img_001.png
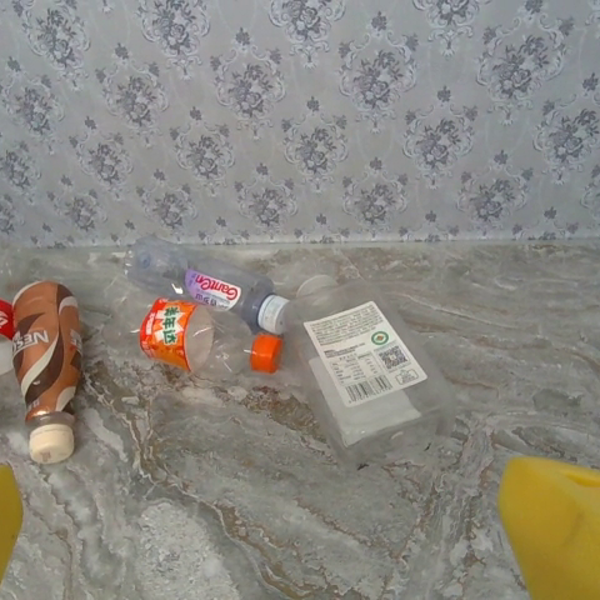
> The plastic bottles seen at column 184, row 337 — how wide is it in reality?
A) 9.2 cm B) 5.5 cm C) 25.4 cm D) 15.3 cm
B
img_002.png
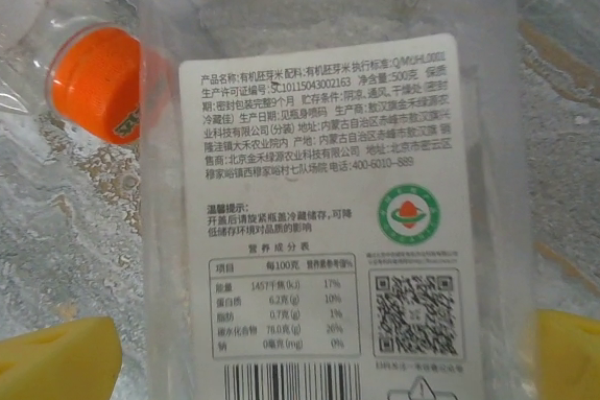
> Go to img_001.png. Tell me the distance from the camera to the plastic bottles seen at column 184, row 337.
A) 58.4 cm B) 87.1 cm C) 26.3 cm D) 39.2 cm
D
